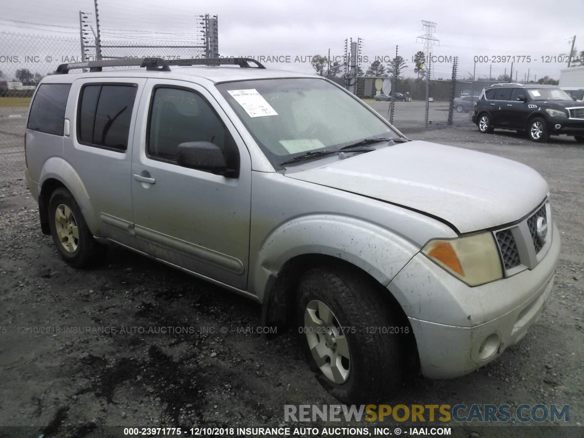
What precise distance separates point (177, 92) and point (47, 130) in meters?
1.89

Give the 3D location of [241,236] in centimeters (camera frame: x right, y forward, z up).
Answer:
(-32, 308, -11)

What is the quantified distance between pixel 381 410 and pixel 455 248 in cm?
107

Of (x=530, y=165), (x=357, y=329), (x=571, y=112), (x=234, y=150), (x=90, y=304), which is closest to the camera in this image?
(x=357, y=329)

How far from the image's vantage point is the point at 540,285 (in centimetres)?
262

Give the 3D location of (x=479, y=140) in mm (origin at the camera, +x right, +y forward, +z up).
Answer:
(5941, 15492, 2487)

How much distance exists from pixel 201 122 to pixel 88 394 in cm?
185

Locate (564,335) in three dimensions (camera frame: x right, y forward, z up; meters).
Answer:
(1.93, 3.46, -0.82)

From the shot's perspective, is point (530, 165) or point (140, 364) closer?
point (140, 364)

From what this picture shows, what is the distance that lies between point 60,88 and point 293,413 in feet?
12.2

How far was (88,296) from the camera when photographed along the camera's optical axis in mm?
4223

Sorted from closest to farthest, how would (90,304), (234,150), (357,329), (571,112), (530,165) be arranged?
(357,329) → (234,150) → (90,304) → (530,165) → (571,112)

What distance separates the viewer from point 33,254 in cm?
518

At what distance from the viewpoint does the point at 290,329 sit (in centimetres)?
351

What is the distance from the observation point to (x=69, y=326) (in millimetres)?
3713

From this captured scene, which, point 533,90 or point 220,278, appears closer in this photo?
point 220,278

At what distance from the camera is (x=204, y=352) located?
3318 millimetres

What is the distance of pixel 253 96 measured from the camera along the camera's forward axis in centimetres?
337

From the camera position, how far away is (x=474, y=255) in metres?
2.32

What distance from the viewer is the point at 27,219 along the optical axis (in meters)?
6.41

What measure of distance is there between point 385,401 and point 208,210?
1595 mm

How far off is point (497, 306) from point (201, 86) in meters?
2.31

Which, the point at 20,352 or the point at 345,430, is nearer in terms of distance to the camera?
the point at 345,430
